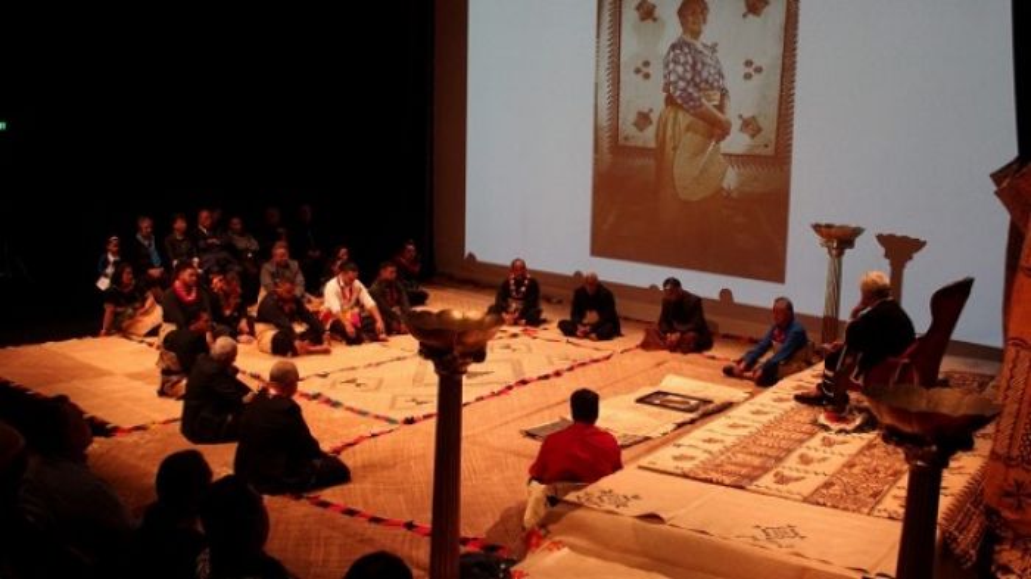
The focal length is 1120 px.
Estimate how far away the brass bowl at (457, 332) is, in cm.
318.0
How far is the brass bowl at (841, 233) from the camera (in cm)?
762.5
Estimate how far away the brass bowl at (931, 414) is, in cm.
280.5
